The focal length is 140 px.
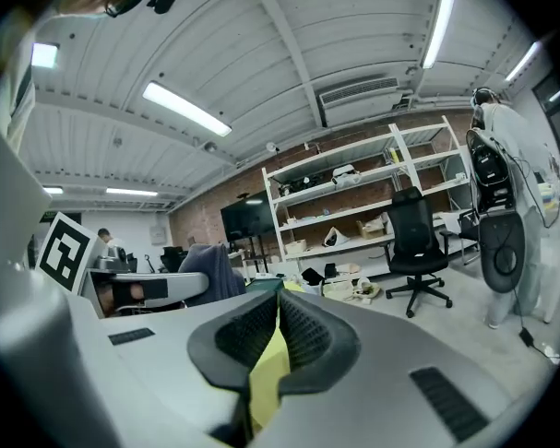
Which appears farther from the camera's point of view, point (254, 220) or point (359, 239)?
point (254, 220)

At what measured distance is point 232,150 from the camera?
289.4 cm

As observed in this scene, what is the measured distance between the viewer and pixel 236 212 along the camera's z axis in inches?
107.84

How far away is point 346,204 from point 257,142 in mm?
2265

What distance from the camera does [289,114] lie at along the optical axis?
2.165 m

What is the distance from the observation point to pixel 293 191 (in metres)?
2.098

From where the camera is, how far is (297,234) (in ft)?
8.987

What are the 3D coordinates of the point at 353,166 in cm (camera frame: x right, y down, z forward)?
(134.9, -105.0, 228.2)

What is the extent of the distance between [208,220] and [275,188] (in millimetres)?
2214

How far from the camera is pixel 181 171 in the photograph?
10.011 ft

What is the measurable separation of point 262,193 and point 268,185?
315mm

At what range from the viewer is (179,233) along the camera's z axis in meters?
4.464

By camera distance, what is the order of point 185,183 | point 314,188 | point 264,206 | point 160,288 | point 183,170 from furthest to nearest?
point 185,183, point 183,170, point 264,206, point 314,188, point 160,288

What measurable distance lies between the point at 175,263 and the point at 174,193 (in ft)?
8.014

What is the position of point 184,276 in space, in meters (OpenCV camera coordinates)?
(-0.111, 0.061, 0.139)

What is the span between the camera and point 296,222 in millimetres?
2102

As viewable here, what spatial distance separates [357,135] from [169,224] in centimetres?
675.6

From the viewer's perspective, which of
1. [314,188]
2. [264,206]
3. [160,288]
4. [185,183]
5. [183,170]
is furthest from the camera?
[185,183]

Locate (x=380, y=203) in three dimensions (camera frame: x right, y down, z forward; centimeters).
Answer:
(137.6, -28.1, 167.3)

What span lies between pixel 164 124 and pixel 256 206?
214.3cm

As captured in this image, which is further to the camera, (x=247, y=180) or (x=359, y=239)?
(x=247, y=180)

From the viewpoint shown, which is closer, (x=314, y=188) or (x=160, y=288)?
(x=160, y=288)

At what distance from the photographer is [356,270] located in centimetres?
179.8
